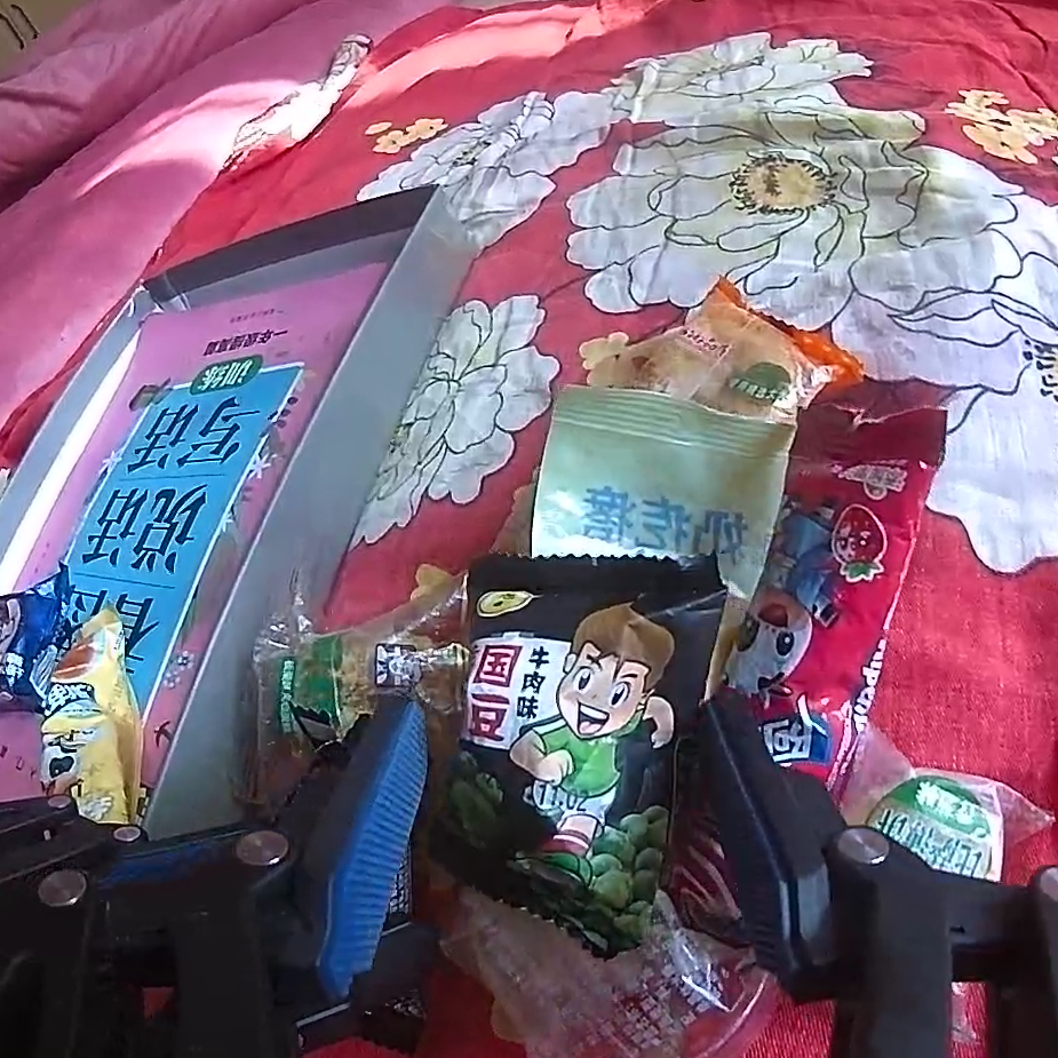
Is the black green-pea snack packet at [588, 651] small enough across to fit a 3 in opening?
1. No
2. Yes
2.
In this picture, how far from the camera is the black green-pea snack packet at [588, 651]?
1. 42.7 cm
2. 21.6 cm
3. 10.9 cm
3.
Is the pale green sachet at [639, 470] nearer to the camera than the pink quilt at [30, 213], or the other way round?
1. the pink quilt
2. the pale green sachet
2.
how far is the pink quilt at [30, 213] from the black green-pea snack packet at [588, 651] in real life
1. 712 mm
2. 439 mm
1.
